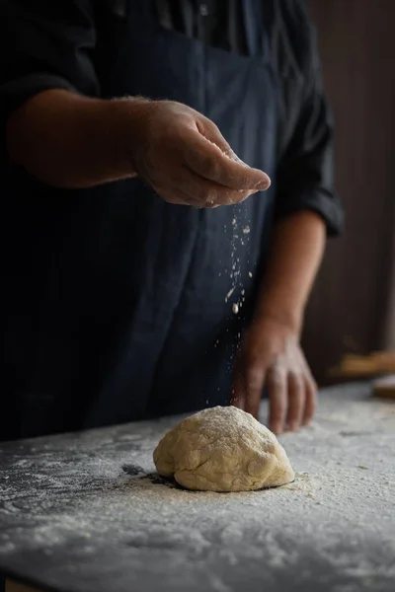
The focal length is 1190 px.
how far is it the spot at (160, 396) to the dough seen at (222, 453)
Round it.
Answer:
Approximately 0.5 meters
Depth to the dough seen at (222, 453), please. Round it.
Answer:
Approximately 1.5 meters
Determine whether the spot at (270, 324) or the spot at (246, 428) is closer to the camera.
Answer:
The spot at (246, 428)
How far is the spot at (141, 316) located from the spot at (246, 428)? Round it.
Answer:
Approximately 0.4 meters
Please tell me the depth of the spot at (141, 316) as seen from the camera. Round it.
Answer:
Approximately 1.9 meters
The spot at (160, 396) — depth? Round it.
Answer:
Approximately 1.9 meters
